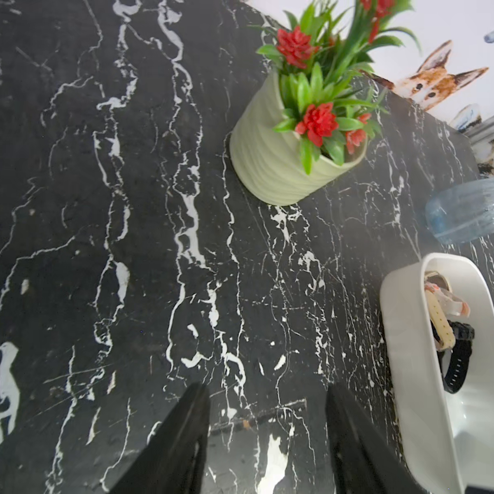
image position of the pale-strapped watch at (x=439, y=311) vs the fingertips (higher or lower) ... higher
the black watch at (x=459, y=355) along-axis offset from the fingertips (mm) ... 197
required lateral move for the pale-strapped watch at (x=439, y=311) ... right
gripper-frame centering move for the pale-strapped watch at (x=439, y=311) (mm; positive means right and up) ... 185, -113
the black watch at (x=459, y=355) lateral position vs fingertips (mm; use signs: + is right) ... 248
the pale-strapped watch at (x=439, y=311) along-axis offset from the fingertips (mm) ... 175
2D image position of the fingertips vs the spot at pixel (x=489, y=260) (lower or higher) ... lower
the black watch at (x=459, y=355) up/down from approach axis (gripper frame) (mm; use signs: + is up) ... -201
